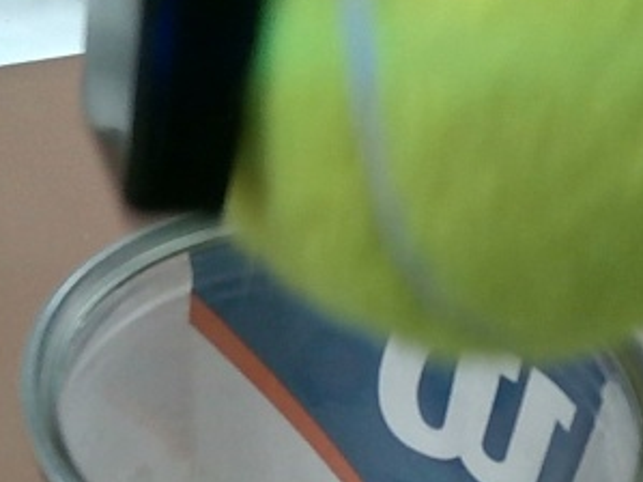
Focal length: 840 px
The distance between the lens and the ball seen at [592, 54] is 6 centimetres.
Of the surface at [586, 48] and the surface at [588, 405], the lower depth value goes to the surface at [586, 48].
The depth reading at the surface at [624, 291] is 7 centimetres.
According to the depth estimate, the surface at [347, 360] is 15 centimetres from the camera.
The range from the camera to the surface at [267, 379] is 15 centimetres.
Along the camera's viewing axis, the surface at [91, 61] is 9 centimetres out.
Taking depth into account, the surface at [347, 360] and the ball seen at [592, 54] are 9 centimetres apart.
